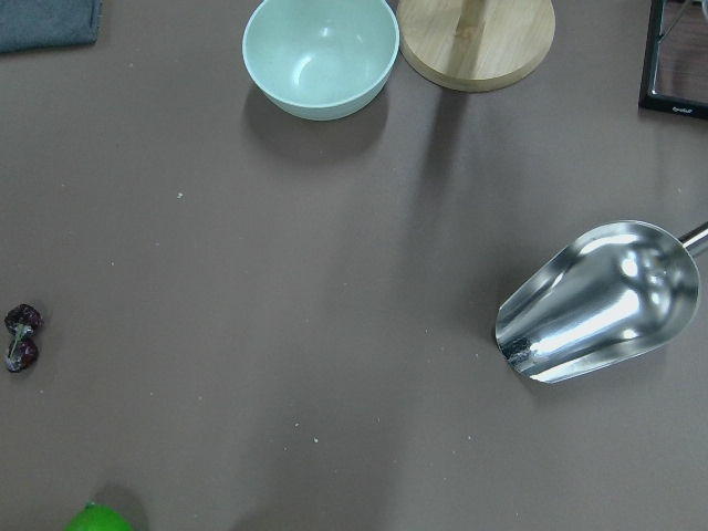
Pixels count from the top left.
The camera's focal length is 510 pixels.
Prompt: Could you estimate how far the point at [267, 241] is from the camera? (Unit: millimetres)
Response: Approx. 449 millimetres

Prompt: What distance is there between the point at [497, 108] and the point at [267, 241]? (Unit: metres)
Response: Approx. 0.243 metres

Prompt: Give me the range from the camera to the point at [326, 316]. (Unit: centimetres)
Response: Approx. 42.6 centimetres

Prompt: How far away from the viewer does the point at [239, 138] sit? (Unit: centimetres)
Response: Approx. 48.1 centimetres

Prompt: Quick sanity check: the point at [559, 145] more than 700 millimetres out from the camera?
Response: Nope

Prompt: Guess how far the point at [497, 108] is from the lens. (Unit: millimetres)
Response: Approx. 471 millimetres

